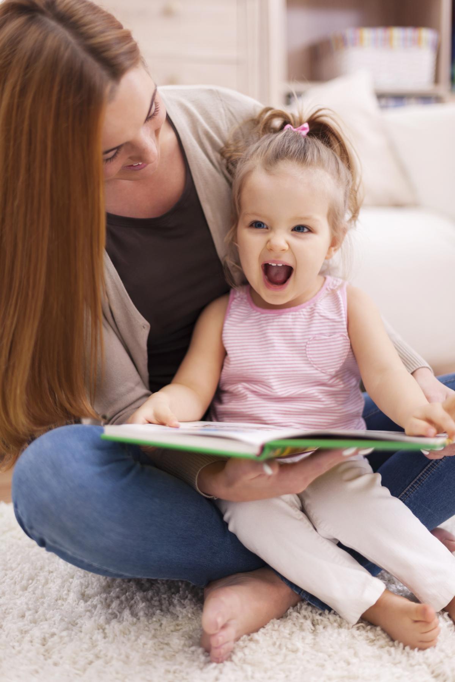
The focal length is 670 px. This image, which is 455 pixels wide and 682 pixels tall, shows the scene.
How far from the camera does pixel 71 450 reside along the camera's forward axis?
0.76m

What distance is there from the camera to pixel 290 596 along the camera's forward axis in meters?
0.84

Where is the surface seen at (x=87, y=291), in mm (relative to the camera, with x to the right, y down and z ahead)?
(-180, -64, 855)

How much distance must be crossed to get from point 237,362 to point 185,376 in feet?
0.26

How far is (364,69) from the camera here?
8.54 ft

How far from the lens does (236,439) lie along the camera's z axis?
602 mm

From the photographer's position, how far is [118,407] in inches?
37.6

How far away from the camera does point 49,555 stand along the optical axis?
40.5 inches

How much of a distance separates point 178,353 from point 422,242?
1.00 meters

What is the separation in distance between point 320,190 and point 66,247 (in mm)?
358

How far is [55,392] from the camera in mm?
908

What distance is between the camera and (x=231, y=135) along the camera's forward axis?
1040 mm

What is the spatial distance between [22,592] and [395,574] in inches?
19.8

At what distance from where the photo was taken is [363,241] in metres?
1.69

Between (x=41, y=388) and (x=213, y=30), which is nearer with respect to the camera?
(x=41, y=388)

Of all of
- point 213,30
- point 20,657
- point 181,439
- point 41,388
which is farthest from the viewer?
point 213,30

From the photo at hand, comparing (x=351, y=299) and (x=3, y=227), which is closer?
(x=3, y=227)

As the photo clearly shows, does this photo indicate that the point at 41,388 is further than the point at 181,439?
Yes

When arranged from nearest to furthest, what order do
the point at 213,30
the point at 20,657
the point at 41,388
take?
the point at 20,657 → the point at 41,388 → the point at 213,30

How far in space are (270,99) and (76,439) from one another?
2.03 m

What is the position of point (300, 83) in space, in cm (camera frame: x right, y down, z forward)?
(31, -110, 284)

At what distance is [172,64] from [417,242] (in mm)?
1162

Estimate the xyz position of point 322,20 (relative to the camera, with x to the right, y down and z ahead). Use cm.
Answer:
(42, -142, 296)
